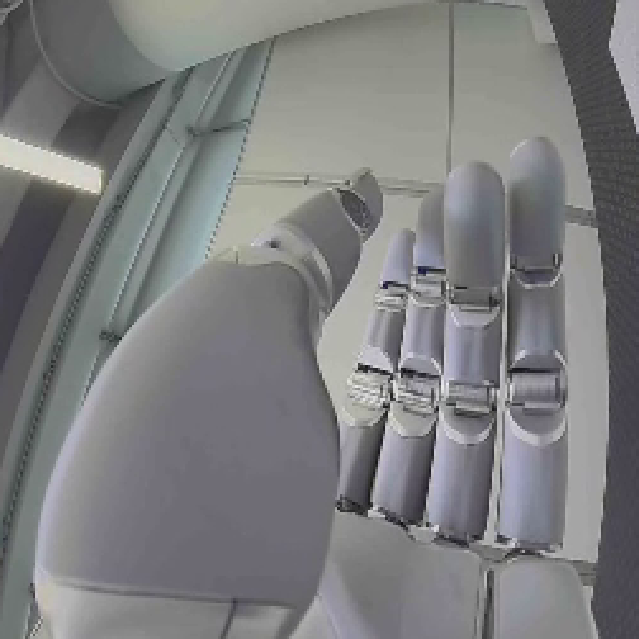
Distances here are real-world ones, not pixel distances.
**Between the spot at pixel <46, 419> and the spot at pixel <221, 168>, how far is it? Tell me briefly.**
The distance is about 1.42 m.

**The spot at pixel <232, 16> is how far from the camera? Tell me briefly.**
That's 1.16 m.

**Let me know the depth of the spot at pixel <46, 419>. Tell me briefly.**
The camera is 1.21 m from the spot at pixel <46, 419>.

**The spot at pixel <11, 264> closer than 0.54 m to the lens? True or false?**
false

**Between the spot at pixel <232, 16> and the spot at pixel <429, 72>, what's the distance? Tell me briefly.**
Best guess: 0.86 m.

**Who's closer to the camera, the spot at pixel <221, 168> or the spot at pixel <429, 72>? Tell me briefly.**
the spot at pixel <429, 72>

